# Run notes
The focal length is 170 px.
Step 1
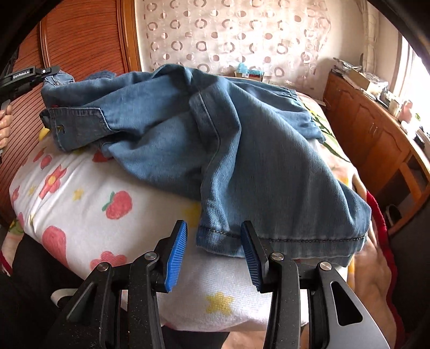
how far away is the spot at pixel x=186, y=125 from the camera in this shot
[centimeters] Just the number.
17.1
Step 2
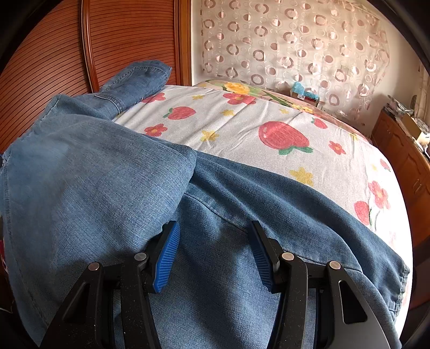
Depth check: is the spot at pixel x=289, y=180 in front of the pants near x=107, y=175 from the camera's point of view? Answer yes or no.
no
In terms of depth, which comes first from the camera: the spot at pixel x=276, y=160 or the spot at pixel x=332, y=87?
spot at pixel x=276, y=160
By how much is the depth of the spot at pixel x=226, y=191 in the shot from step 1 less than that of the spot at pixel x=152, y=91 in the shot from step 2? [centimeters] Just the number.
16.4
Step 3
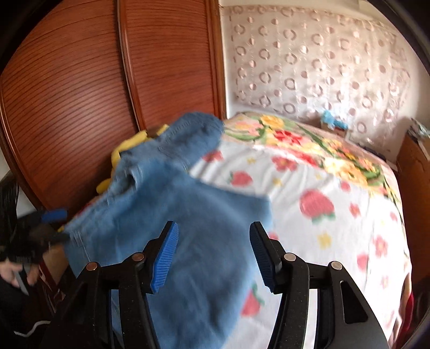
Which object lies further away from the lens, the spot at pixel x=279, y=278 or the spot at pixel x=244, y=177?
spot at pixel x=244, y=177
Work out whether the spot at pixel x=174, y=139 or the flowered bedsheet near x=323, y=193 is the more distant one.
spot at pixel x=174, y=139
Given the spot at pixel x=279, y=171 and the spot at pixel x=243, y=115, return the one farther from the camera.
spot at pixel x=243, y=115
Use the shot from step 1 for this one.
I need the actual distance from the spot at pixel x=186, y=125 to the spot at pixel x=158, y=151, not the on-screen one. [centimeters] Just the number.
4.2
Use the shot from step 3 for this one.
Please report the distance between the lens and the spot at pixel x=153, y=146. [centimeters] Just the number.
39.3
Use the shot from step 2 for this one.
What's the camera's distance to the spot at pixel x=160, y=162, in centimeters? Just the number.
13.1
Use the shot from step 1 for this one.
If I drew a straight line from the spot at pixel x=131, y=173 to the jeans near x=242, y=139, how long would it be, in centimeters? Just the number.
11.8
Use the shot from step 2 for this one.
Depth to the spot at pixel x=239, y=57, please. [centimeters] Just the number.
146.3
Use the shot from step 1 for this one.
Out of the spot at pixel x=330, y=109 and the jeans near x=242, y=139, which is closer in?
jeans near x=242, y=139
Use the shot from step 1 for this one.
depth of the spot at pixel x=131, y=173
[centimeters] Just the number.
16.3
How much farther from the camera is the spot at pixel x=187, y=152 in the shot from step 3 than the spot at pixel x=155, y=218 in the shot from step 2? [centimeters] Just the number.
28.7
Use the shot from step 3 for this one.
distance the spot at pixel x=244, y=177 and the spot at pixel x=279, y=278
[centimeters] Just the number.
32.4
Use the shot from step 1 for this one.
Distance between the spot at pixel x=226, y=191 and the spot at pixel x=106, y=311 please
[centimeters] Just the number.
11.8
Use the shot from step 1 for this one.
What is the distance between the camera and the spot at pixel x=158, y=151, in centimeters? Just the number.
16.7
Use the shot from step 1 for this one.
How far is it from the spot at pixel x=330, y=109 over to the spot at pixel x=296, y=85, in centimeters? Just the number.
48.5
